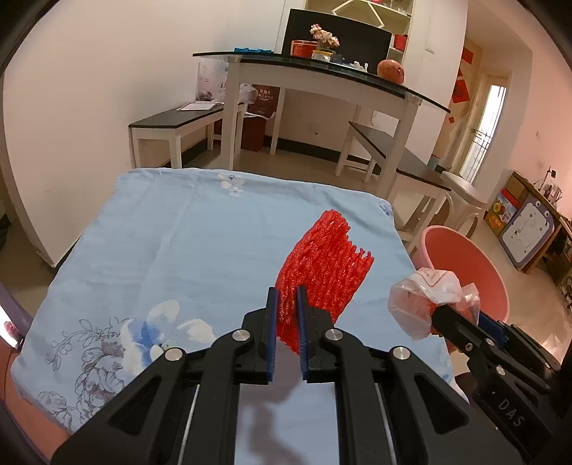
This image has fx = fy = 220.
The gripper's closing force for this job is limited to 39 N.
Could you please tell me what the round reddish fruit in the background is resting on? It is resting on the tall table with a dark top.
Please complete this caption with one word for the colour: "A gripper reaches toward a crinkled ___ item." Red
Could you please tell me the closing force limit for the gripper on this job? The closing force limit is 39 N.
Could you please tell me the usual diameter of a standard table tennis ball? About 40 millimetres
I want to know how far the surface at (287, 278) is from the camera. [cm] 12.5
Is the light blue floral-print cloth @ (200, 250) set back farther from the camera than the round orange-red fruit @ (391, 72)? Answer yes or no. No
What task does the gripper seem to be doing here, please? Picking up a crumpled item
